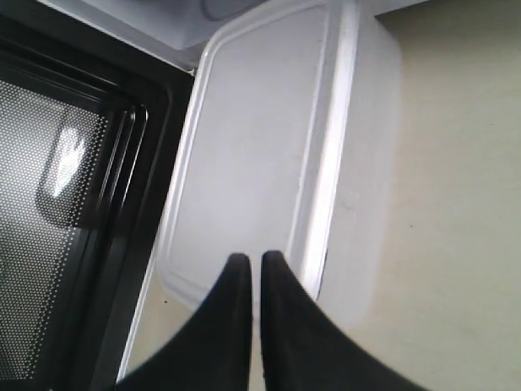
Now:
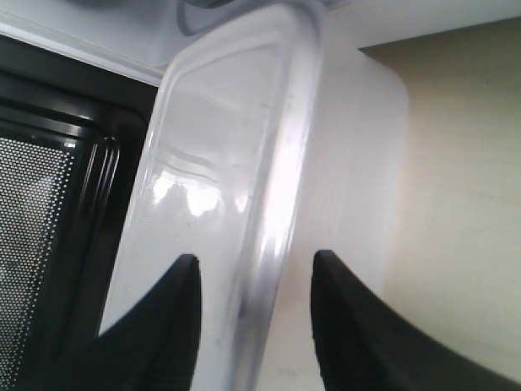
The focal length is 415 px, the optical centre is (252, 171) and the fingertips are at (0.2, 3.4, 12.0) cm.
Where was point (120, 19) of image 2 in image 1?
[155, 9]
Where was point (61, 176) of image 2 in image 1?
[96, 136]
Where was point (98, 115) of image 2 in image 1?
[131, 86]
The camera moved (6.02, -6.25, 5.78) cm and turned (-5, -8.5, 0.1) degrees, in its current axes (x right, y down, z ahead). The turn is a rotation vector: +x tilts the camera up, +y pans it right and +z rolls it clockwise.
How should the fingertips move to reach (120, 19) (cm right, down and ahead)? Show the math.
In image 1: (155, 9)
Lens distortion: small
Without the rotation = (155, 9) rotated by (5, 8.5, -0.1) degrees = (215, -30)
Shift in x = 215 - 120 = 95 px
Pixels from centre = 215 - 252 = -37 px
Depth = (focal length · move right - pixels from centre · move ahead) / shift = (415 · 6.02 - (-37) · 5.78) / 95 = (2498.3 - (-213.86)) / 95 = 2712.16 / 95 = 28.5 cm
Right of the camera ≈ -9.0 cm
Down from the camera ≈ -10.3 cm
Offset = (right, down, depth) - fingertips = (-9.0, -10.3, 28.5) - (0.2, 3.4, 12.0) = (-9.2, -13.7, 16.5) cm
Would the fingertips close on that exact spot? no
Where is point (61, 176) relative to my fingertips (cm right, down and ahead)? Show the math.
In image 1: (96, 136)
Lens distortion: small
Without the rotation = (96, 136) rotated by (5, 8.5, -0.1) degrees = (162, 102)
Shift in x = 162 - 61 = 101 px
Pixels from centre = 162 - 252 = -90 px
Depth = (focal length · move right - pixels from centre · move ahead) / shift = (415 · 6.02 - (-90) · 5.78) / 101 = (2498.3 - (-520.2)) / 101 = 3018.5 / 101 = 29.9 cm
Right of the camera = (x - centre x) · depth / focal length = (61 - 252) · 29.9 / 415 = -13.8 cm
Down from the camera = (y - centre y) · depth / focal length = (176 - 171) · 29.9 / 415 = 0.4 cm
Offset = (right, down, depth) - fingertips = (-13.8, 0.4, 29.9) - (0.2, 3.4, 12.0) = (-14.0, -3.0, 17.9) cm
Would the fingertips close on that exact spot? no
